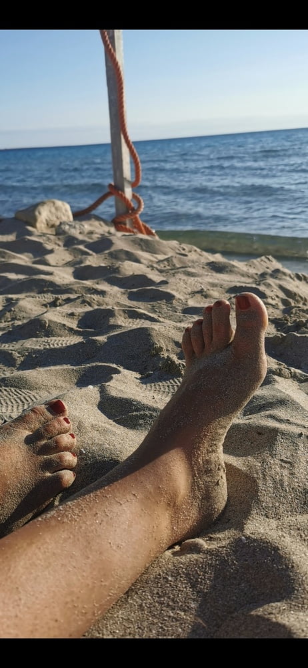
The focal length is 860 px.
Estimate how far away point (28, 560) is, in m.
2.177
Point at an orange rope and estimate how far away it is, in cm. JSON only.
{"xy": [135, 160], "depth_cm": 447.7}
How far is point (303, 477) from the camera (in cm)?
241.3
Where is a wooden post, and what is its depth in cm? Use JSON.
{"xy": [115, 127], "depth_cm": 442.9}
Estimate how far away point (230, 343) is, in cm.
256.5
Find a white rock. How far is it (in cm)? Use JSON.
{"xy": [45, 214], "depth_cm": 480.1}
